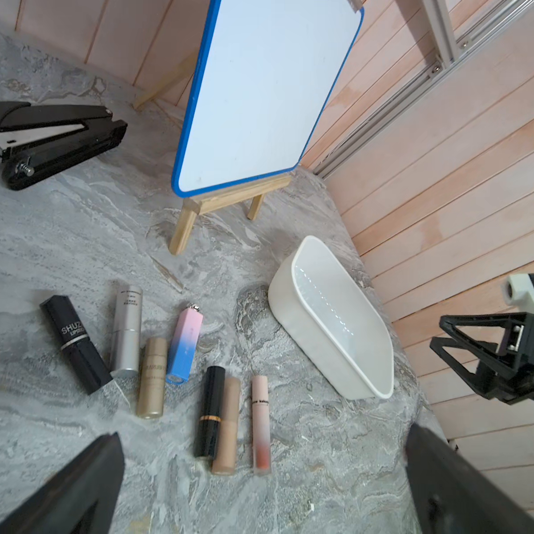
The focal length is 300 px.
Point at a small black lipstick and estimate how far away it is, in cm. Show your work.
Location: (76, 345)
Endpoints: (50, 298), (99, 387)
Apparent size = √((99 − 50)² + (387 − 298)²) = 102 px
Real size ≈ 7.5 cm
Distance from the camera = focal length × real size ÷ apparent size = 300 × 7.5 ÷ 102 = 22.1 cm
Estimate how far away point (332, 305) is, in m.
0.55
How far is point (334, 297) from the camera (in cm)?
54.5
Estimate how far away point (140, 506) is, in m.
0.22
